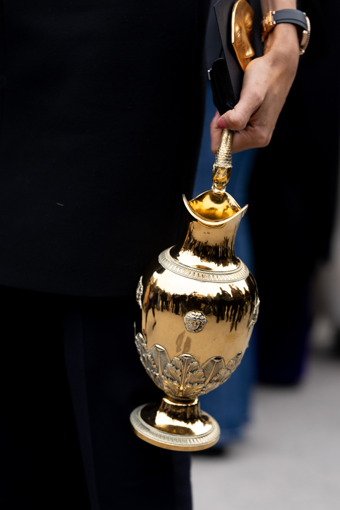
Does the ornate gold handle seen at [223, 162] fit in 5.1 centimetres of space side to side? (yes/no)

yes

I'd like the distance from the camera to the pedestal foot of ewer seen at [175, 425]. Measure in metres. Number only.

1.098

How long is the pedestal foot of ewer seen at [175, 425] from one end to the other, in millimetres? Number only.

116

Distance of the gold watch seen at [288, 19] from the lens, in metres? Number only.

1.093

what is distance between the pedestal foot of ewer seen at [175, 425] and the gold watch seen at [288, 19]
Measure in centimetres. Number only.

53.1

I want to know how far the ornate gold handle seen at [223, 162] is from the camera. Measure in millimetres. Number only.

1047

